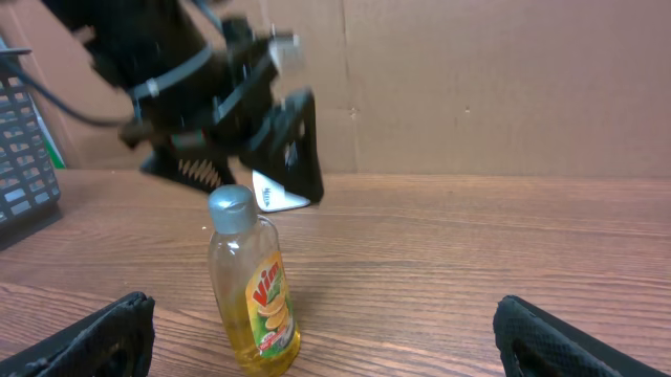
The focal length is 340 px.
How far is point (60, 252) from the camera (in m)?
0.501
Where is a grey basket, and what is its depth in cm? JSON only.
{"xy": [28, 186], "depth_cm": 54.4}
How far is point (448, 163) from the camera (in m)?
0.603
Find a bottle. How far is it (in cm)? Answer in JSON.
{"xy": [247, 276], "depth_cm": 23.9}
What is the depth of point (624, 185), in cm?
50.8
